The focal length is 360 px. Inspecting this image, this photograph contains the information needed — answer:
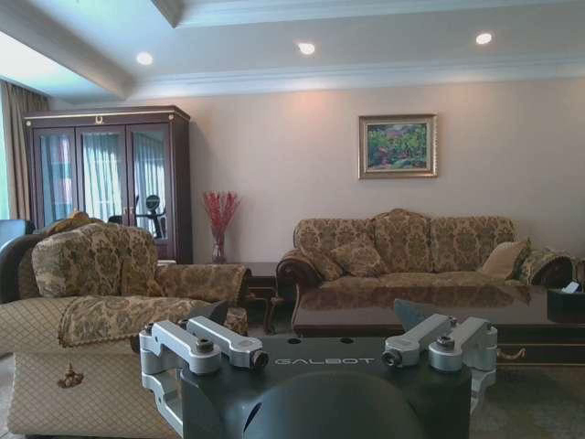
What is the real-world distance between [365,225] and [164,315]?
7.783 ft

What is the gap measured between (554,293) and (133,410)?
6.934 feet

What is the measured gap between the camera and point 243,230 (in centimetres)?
380.6

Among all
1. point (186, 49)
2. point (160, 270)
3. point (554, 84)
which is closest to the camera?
point (160, 270)

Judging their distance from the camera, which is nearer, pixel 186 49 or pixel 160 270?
pixel 160 270

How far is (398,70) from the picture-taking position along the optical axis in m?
3.62

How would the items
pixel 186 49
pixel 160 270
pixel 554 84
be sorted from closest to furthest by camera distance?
pixel 160 270
pixel 186 49
pixel 554 84

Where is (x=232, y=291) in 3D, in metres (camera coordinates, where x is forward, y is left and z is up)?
(2.286, 0.394, -0.416)

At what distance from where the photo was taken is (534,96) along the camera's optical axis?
3545 mm

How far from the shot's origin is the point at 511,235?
10.785 ft

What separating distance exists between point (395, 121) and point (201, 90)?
6.699ft

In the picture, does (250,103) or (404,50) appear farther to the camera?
(250,103)

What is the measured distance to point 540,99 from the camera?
354.1 cm

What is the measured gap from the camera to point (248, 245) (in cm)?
380.5

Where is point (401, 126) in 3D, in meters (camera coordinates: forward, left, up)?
(3.639, -1.080, 1.000)

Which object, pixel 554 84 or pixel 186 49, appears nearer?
pixel 186 49

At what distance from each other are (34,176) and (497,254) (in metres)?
4.46

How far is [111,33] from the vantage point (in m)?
2.87

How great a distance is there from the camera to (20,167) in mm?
3538

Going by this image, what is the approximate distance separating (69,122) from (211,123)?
1.36 meters

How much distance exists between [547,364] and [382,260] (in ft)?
5.86

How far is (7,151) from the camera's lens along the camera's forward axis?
11.288ft

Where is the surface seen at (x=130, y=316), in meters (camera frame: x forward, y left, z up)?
(1.433, 0.657, -0.365)
